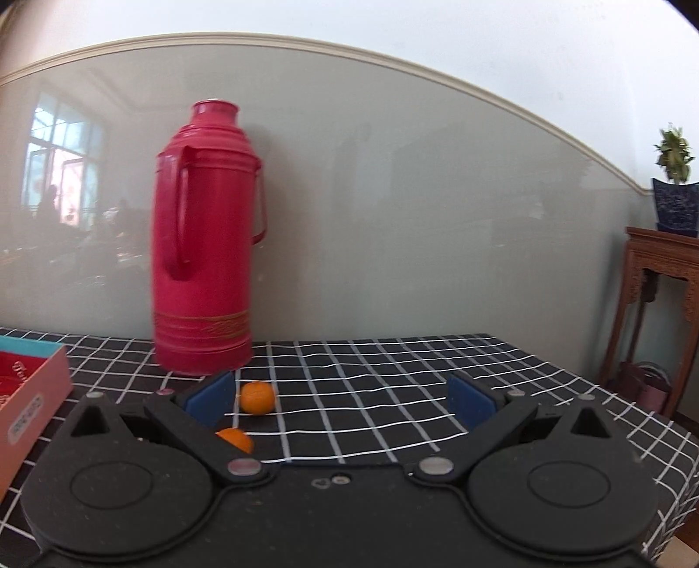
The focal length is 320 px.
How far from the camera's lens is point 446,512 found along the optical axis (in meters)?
0.044

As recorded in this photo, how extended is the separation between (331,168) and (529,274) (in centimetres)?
52.7

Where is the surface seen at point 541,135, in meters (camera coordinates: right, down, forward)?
(0.506, -0.412, 0.637)

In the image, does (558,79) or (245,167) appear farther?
(558,79)

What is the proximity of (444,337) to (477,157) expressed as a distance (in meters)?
0.382

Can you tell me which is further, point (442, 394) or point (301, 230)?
point (301, 230)

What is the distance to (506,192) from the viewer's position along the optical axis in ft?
2.071

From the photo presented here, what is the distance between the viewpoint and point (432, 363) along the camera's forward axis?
0.491 m

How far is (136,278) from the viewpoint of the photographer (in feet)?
1.517

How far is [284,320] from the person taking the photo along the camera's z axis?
1.796 feet

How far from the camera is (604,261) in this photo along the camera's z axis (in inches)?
31.58

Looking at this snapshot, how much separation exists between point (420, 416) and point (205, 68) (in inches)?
24.64

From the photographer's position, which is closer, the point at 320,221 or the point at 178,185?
the point at 178,185

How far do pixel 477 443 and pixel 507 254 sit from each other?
2.300ft

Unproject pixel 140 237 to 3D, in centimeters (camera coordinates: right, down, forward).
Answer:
(-33.1, -9.8, 45.4)

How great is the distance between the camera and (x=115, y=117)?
0.395 meters

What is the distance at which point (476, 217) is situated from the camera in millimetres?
620

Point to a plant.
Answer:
(675,157)
